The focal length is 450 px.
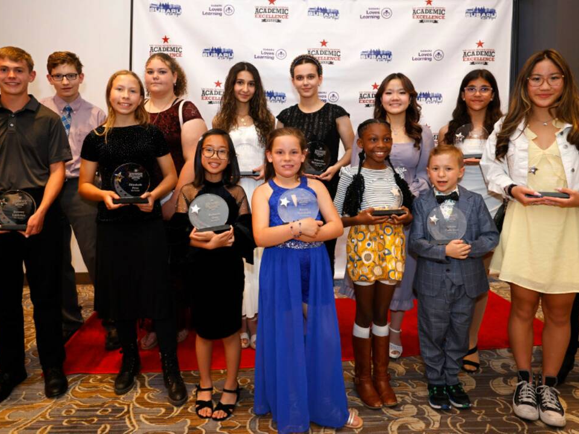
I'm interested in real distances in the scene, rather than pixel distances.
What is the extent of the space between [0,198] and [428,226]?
95.5 inches

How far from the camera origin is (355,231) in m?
2.64

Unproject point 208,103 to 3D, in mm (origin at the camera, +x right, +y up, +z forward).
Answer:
(-882, 1245, 5019)

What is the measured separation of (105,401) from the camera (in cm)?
280

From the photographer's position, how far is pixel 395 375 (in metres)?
3.02

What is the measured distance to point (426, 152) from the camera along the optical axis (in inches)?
118

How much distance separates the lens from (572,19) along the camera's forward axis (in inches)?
171

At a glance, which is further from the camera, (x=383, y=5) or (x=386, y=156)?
(x=383, y=5)

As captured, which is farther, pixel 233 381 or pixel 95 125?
pixel 95 125

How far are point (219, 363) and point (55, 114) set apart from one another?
1.97 meters

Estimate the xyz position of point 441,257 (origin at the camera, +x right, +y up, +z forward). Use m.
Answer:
(0.85, -0.23, 2.48)

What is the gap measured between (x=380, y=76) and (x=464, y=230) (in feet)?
9.90

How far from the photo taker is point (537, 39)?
4.63 m

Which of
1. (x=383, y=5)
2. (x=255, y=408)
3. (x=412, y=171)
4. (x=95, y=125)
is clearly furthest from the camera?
(x=383, y=5)

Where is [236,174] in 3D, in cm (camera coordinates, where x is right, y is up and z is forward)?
(-30, 24, 258)

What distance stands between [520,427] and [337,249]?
3.16 meters

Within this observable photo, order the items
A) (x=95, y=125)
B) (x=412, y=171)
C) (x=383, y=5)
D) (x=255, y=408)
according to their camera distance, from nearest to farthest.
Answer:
(x=255, y=408) → (x=412, y=171) → (x=95, y=125) → (x=383, y=5)

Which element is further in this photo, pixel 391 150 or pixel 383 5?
pixel 383 5

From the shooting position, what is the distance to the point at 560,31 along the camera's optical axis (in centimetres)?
438

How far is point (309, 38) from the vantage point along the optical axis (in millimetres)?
4965

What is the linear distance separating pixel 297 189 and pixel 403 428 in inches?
55.7

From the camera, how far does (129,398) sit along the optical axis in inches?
112

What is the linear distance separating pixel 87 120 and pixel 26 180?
1.00m
